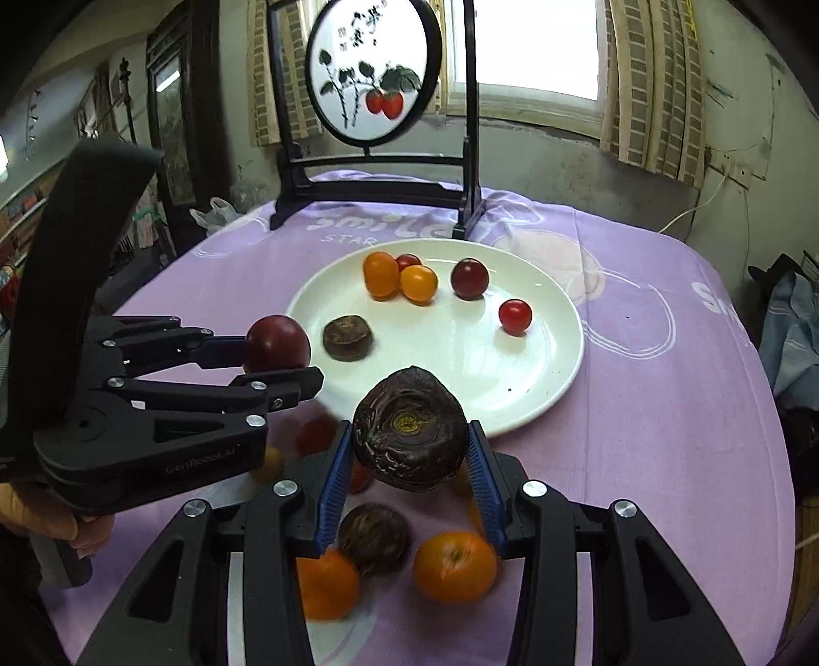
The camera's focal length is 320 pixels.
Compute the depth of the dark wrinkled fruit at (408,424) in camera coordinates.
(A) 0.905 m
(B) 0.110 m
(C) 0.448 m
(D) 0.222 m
B

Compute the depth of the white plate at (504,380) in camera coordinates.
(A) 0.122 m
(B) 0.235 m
B

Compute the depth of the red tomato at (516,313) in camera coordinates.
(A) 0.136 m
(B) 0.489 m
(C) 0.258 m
C

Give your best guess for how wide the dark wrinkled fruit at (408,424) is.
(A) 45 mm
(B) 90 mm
A

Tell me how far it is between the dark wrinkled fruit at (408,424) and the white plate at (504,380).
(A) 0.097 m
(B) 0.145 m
B

